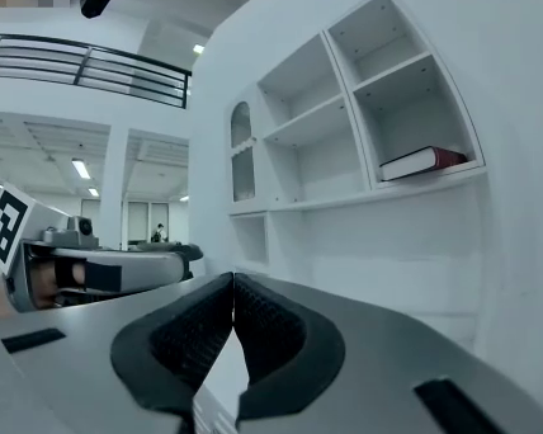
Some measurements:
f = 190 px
lens-to-surface at x=72, y=178 distance:
9.8 feet.
Distance (the surface at x=136, y=232, the surface at x=72, y=178):
7.0 feet.
lens-to-surface at x=163, y=119 distance:
6.5 feet.
the surface at x=358, y=215 z distance from camera:
2.6 feet.
Distance (the surface at x=137, y=230, the surface at x=190, y=107):
12.3 feet.
